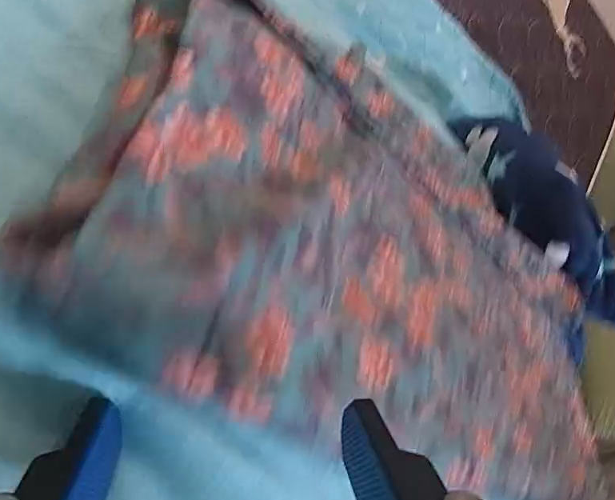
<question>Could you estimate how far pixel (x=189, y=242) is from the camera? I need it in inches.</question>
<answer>5.3 inches</answer>
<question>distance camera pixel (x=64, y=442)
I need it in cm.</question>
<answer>9.3 centimetres</answer>
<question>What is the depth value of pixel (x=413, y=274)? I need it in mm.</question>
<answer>244 millimetres</answer>
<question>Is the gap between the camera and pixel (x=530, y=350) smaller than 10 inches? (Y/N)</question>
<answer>N</answer>
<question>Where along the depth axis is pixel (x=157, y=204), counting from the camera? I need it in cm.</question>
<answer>13.5 centimetres</answer>
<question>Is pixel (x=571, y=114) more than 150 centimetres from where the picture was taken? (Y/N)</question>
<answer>N</answer>
